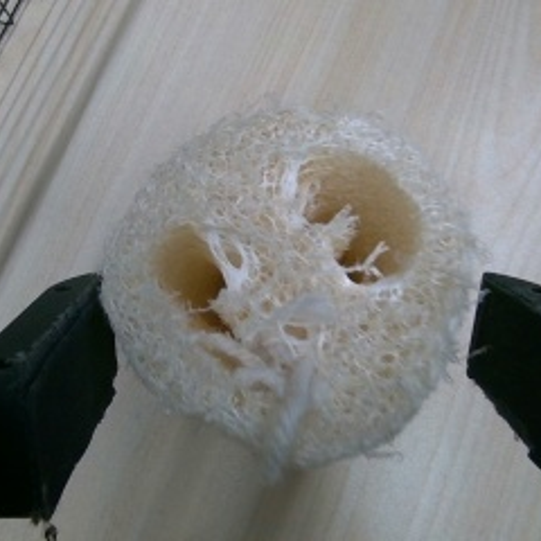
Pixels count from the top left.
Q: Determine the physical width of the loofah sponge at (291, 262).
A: about 58mm
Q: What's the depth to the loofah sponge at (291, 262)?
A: about 80mm
